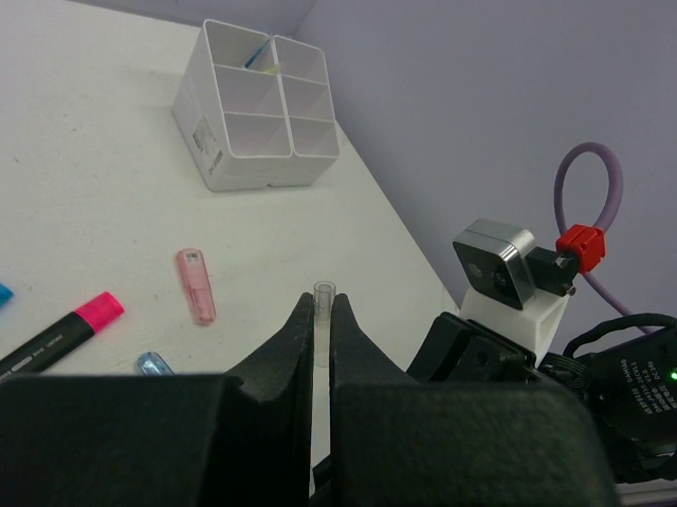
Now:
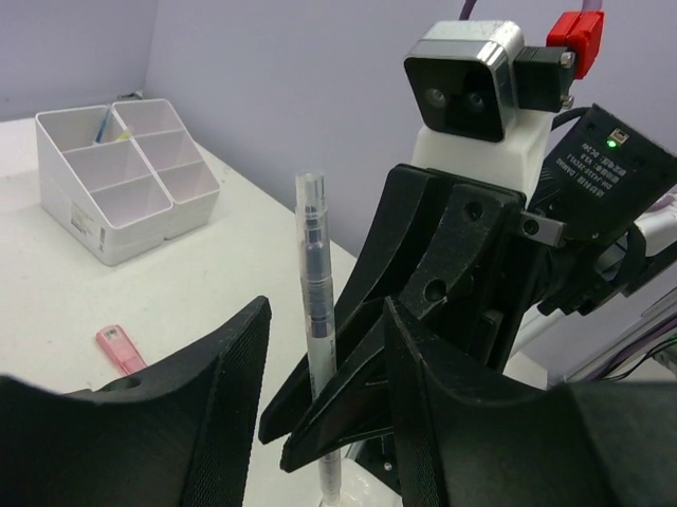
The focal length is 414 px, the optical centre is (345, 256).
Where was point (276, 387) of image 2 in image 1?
[323, 375]
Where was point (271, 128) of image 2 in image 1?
[405, 116]
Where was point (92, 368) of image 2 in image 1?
[164, 282]
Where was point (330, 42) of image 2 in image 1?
[505, 50]
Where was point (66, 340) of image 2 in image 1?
[149, 246]
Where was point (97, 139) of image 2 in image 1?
[247, 65]
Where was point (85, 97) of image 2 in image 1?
[241, 24]
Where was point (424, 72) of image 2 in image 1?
moved
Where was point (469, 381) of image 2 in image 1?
on the gripper
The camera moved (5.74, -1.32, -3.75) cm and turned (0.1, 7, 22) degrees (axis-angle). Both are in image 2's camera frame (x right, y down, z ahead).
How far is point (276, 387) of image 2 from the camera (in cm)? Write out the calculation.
Same point in image 1: (323, 375)
Lens distortion: small
Corrected for the turn = (323, 375) rotated by (-0.1, -7, -22) degrees = (320, 386)
Parallax in x = 320 - 276 = 44 px
Pixels from centre = 320 - 345 = -25 px
Depth = (focal length * move right - pixels from centre * move ahead) / parallax = (414 * 5.74 - (-25) * (-3.75)) / 44 = (2376.36 - 93.75) / 44 = 2282.61 / 44 = 51.9 cm
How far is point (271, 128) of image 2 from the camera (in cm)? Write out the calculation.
Same point in image 1: (405, 116)
Lens distortion: small
Corrected for the turn = (405, 116) rotated by (-0.1, -7, -22) degrees = (299, 114)
Parallax in x = 299 - 271 = 28 px
Pixels from centre = 299 - 345 = -46 px
Depth = (focal length * move right - pixels from centre * move ahead) / parallax = (414 * 5.74 - (-46) * (-3.75)) / 28 = (2376.36 - 172.5) / 28 = 2203.86 / 28 = 78.7 cm
